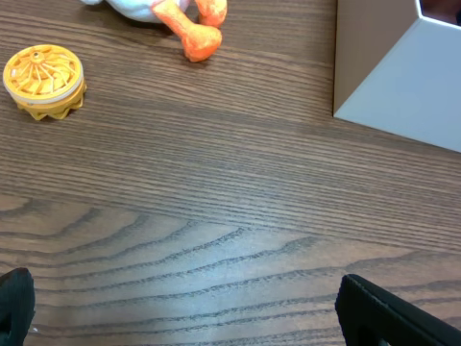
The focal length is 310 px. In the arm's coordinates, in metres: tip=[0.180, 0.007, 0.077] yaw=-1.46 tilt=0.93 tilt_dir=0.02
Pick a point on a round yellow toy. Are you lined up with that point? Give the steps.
Round yellow toy: at (44, 82)
Going straight down, the gripper lands at: (165, 305)
Gap right in the picture ≈ -0.085 m
Gap up in the picture ≈ 0.131 m
Picture right, in the arm's axes = (cos(yaw), sin(yaw)) = (cos(-1.46), sin(-1.46)) = (0.111, -0.994)
Picture up, in the arm's axes = (-sin(yaw), cos(yaw)) = (0.994, 0.111)
Move = gap right × picture right + gap up × picture up = -0.085 × (0.111, -0.994) + 0.131 × (0.994, 0.111) = (0.121, 0.099) m
Goal = tip + move = (0.180, 0.007) + (0.121, 0.099) = (0.301, 0.106) m
Length of the move = √(0.121² + 0.099²) = 0.156 m
Lined up (within 0.02 m)? 0.156 ≥ 0.02, so no
